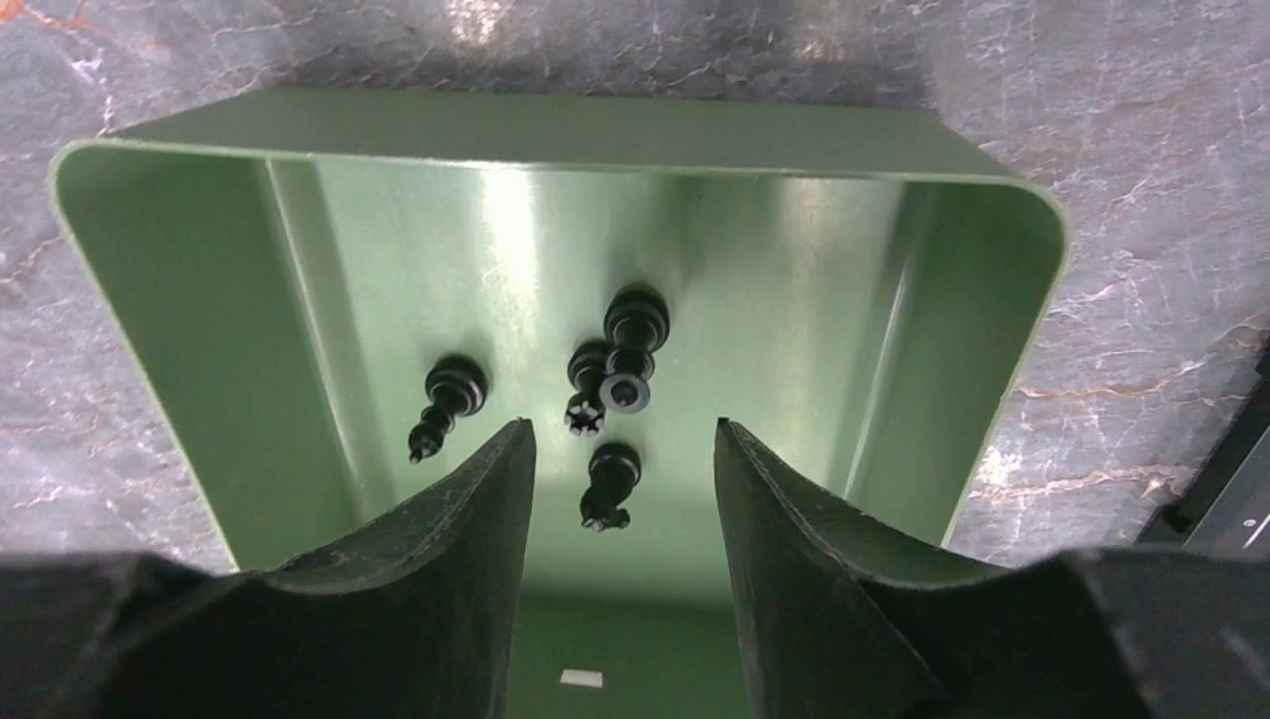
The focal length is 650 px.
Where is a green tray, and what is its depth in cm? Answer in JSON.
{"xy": [333, 235], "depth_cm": 18.3}
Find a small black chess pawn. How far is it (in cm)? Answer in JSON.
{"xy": [456, 385], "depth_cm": 19.8}
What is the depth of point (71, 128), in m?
0.174
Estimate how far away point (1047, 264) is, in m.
0.109
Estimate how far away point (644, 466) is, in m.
0.219
